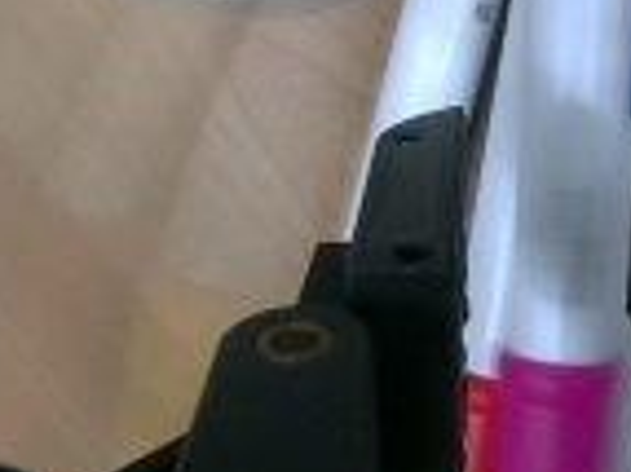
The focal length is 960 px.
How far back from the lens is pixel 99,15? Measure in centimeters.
It's 18.5 centimeters away.
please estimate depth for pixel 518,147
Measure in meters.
Its depth is about 0.131 meters.
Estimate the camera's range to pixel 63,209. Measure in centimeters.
Approximately 19.3 centimeters.
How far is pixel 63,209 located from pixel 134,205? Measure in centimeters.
Roughly 1.6 centimeters.
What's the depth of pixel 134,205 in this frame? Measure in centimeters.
Close to 18.7 centimeters.
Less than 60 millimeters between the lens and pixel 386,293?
No.
